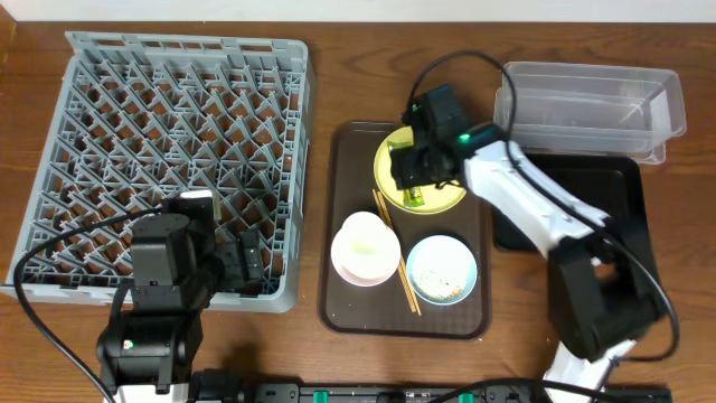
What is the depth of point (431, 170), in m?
0.762
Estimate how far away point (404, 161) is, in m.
0.795
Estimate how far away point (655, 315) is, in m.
0.481
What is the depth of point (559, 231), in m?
0.488
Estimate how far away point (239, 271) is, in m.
0.641
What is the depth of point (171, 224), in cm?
53.2
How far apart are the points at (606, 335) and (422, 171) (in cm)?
38.3
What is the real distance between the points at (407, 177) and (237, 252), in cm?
29.7
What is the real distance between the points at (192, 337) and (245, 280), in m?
0.147
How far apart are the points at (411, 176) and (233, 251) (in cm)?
30.6
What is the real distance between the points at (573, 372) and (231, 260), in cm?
42.5
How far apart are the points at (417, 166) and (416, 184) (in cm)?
2.8
